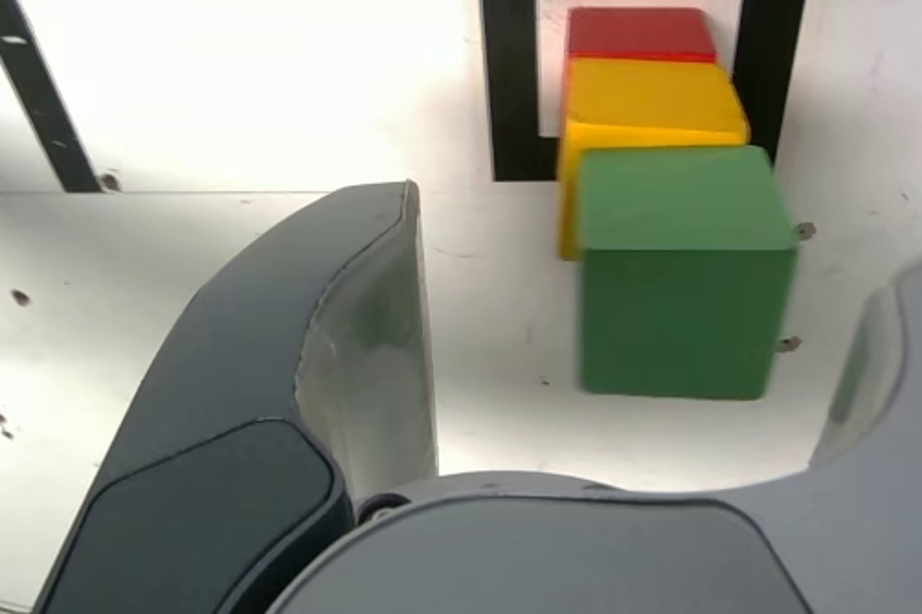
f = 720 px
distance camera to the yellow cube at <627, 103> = 17.1 cm.
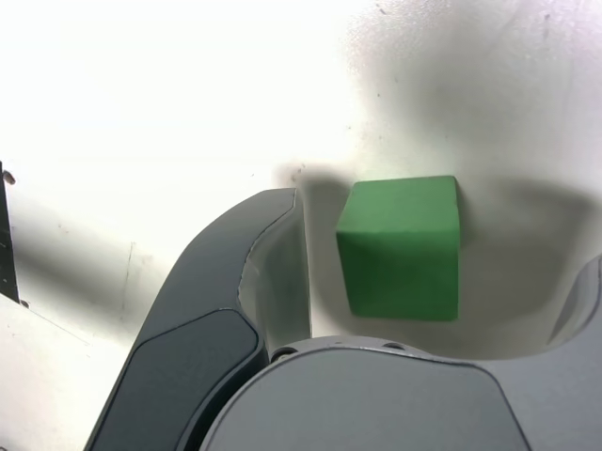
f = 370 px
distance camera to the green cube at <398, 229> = 11.8 cm.
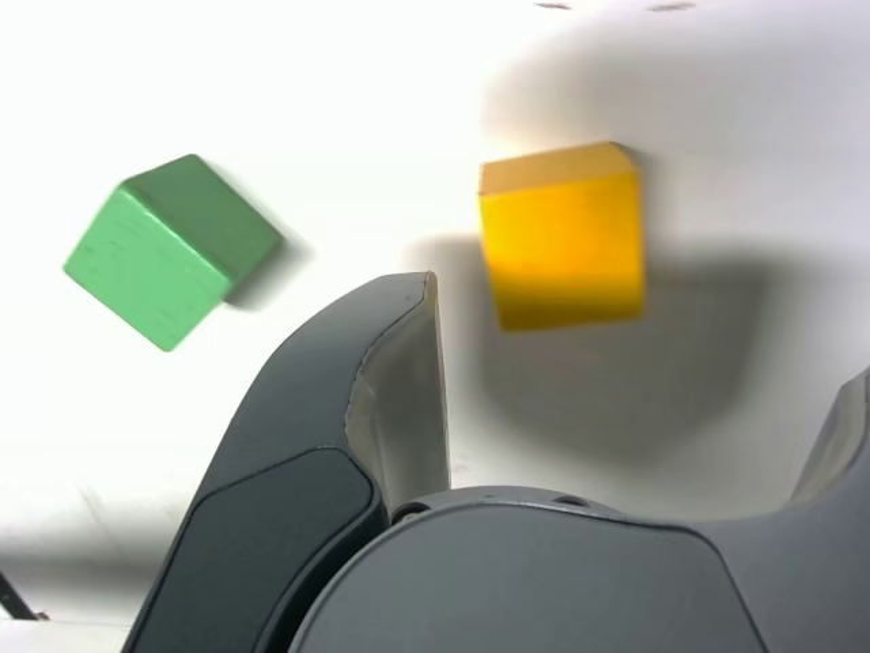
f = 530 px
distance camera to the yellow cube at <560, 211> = 13.2 cm.
